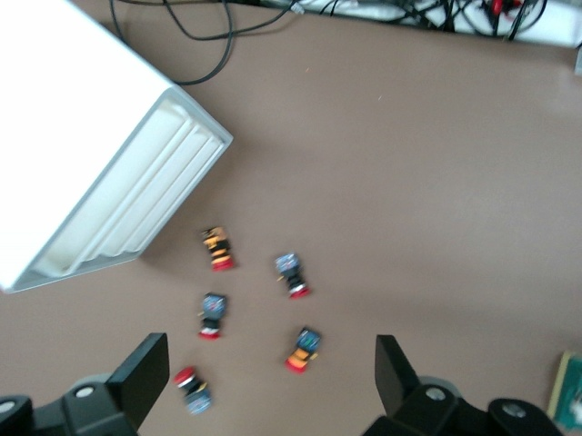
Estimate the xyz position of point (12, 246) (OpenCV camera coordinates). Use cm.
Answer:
(-29.6, 2.6, 36.8)

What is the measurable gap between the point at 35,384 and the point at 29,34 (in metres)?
0.632

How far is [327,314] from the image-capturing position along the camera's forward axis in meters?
0.639

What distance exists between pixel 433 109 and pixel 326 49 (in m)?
0.219

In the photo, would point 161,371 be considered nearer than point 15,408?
No

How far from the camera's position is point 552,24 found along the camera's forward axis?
0.607 m

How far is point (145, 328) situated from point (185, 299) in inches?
3.70

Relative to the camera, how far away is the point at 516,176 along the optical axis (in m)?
0.618

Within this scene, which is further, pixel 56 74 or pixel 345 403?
pixel 345 403

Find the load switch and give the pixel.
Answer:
(571, 389)

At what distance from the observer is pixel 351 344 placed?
0.639m

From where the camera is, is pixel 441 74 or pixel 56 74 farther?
pixel 441 74

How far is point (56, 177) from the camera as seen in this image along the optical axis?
0.363 meters

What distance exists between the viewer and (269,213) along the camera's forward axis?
0.639 meters

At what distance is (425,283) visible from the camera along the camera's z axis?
2.067ft

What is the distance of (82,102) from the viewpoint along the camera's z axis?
360mm

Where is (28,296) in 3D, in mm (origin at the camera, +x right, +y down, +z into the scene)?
(-505, 142, 665)

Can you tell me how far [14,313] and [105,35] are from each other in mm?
584
